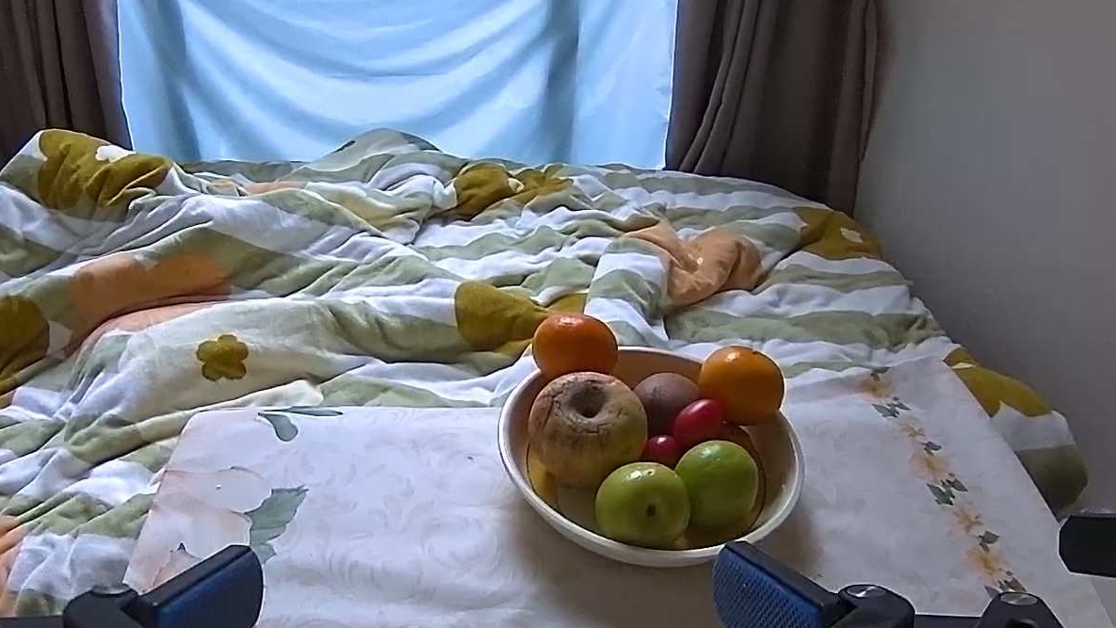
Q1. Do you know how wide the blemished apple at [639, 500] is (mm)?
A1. 53 mm

